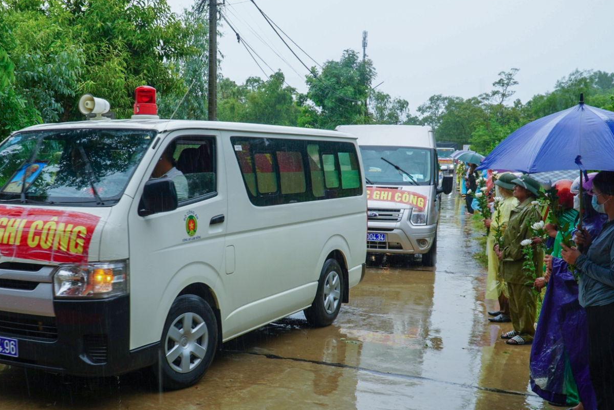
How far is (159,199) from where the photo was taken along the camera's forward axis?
4.86 metres

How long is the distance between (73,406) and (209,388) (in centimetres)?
109

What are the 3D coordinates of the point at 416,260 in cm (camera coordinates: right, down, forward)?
(206, 107, 1345)

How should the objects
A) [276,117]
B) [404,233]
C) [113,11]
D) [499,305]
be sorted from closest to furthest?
1. [499,305]
2. [404,233]
3. [113,11]
4. [276,117]

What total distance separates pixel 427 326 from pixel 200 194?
12.1ft

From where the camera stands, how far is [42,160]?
525 cm

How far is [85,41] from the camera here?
1796cm

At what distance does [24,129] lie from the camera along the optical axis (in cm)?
565

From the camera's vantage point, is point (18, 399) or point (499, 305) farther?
point (499, 305)

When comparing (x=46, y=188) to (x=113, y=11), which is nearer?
(x=46, y=188)

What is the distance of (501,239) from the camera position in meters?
7.61

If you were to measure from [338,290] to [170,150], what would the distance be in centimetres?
336

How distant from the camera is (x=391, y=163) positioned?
13.1 meters

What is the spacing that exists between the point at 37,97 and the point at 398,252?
7.94m

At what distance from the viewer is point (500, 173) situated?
8.60 m

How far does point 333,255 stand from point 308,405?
284 cm

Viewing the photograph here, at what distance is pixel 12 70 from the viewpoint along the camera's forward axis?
8559mm

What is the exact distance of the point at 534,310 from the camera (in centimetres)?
754

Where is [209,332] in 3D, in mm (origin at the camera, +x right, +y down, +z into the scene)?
(-788, 1038, 5560)

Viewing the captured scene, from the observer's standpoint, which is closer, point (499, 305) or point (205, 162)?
point (205, 162)

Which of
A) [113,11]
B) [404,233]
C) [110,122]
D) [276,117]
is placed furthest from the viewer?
[276,117]

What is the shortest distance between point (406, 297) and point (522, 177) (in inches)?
121

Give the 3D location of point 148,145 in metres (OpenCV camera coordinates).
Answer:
(-1.19, -0.45, 5.15)
